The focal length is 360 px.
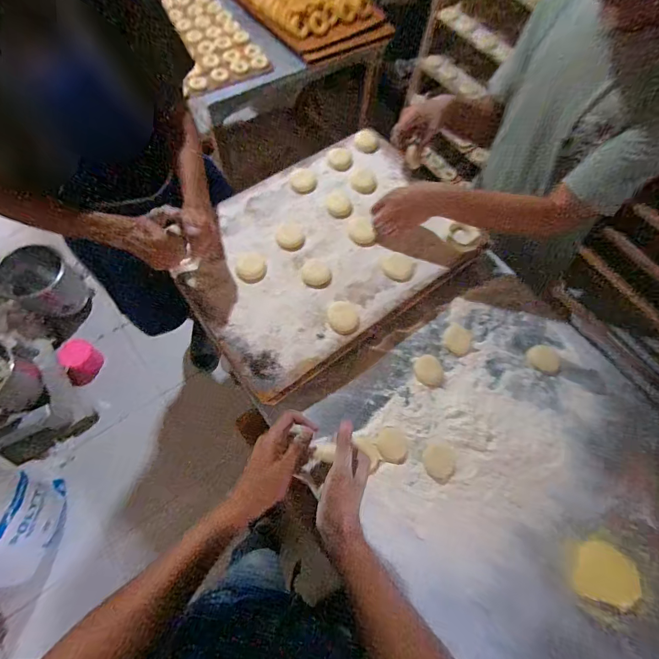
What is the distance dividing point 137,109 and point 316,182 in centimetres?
41.5

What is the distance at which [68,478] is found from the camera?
1.48 m

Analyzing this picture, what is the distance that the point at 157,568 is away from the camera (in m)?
0.41

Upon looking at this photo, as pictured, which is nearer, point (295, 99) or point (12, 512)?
point (12, 512)

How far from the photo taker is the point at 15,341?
157.3cm

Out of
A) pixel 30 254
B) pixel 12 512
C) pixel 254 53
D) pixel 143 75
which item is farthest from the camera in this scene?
pixel 30 254

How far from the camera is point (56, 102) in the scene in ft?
2.21

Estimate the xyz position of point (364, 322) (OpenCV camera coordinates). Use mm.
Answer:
(70, -13, 707)

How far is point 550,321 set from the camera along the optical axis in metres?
0.79

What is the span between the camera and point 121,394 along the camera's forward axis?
1.67 metres

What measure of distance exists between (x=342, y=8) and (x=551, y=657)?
193.6 centimetres

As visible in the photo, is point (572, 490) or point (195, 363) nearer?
point (572, 490)

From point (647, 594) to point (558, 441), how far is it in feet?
0.82

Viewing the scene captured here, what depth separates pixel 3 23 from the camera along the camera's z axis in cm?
55.2

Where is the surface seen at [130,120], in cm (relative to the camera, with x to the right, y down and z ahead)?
(-43.8, -45.9, 79.0)

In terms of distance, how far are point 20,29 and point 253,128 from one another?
1.07 m

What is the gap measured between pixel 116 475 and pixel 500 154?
190.6 centimetres

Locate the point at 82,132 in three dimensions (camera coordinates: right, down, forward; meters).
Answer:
(-0.506, -0.403, 0.736)

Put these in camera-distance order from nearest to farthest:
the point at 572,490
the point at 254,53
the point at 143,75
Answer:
the point at 572,490 < the point at 143,75 < the point at 254,53

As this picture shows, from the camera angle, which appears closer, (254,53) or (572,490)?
(572,490)

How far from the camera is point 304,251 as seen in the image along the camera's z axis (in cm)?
76.9

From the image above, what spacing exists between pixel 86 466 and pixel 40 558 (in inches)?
13.32

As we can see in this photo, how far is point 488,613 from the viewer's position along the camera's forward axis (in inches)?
22.53
